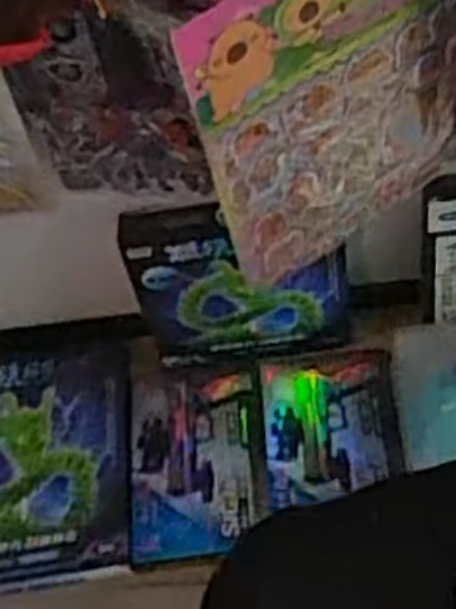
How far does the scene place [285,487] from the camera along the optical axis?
947 millimetres

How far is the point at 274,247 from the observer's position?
2.180 ft

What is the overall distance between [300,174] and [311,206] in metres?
0.04

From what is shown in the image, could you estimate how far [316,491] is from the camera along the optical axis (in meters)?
0.94

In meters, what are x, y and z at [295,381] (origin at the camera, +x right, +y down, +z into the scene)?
(0.064, 0.071, 0.987)

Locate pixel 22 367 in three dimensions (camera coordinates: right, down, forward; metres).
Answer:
(-0.196, 0.058, 1.040)

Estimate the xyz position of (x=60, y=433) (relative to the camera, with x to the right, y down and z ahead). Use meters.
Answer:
(-0.152, 0.116, 0.998)

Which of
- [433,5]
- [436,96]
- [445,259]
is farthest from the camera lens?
[445,259]

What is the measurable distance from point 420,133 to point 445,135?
0.088 feet

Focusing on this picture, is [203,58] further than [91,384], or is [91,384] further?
[91,384]

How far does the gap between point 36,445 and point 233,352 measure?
19.7 centimetres

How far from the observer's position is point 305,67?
553 mm

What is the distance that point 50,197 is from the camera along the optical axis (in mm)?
721

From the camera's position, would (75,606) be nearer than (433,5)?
No

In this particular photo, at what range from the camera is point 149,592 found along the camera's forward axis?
968 mm

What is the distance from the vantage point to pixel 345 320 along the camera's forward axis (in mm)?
1017

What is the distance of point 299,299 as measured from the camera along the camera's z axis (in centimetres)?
94.9

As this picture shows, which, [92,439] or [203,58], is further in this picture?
[92,439]

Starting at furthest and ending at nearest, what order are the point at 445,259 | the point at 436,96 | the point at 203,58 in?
1. the point at 445,259
2. the point at 436,96
3. the point at 203,58

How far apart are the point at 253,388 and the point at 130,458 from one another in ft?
0.42

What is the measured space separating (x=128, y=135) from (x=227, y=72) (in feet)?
0.48

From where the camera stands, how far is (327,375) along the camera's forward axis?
99.0 centimetres

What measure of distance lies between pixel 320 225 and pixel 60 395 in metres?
0.43
